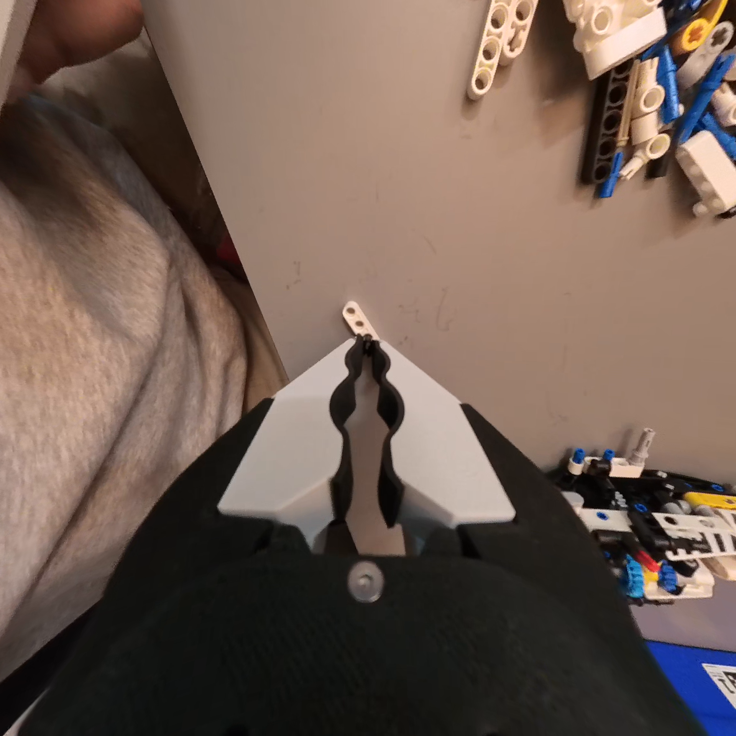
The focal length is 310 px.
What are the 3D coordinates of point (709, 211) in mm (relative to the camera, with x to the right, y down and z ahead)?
(143, -66, 130)

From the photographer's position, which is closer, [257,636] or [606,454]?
[257,636]

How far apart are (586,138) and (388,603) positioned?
0.171m

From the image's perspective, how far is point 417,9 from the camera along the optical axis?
0.109 metres

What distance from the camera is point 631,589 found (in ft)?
0.496

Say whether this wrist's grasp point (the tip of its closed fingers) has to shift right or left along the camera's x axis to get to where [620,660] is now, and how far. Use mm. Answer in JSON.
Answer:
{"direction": "right", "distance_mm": 37}

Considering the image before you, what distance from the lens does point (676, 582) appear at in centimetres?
15.0

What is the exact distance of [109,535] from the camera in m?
0.181

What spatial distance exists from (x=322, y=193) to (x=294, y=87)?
1.47 inches

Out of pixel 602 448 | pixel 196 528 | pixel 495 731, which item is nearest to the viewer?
pixel 495 731

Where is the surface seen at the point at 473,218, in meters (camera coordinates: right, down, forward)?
(0.048, -0.067, 0.139)

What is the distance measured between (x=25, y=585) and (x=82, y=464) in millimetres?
53

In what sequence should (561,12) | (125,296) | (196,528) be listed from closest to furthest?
(196,528) → (561,12) → (125,296)

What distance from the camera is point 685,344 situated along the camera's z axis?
0.160 m

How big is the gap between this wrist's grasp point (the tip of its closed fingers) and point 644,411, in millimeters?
169

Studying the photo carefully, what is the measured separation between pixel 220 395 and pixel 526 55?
0.822 ft

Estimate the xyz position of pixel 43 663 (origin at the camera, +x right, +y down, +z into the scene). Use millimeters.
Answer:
(-210, 191, 199)

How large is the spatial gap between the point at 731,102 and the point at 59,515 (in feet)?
1.056

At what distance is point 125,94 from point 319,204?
17.0 centimetres

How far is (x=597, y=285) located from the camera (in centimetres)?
15.0

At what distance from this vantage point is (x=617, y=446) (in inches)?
7.57

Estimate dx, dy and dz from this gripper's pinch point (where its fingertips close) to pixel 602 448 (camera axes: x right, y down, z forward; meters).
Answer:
(0.147, 0.065, 0.041)

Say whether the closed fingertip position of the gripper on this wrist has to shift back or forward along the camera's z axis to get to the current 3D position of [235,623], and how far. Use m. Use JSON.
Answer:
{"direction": "back", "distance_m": 0.108}

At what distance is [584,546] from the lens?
5.8cm

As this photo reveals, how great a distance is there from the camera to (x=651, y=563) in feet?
0.429

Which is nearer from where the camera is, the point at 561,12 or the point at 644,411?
the point at 561,12

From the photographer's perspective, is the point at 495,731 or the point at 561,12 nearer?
the point at 495,731
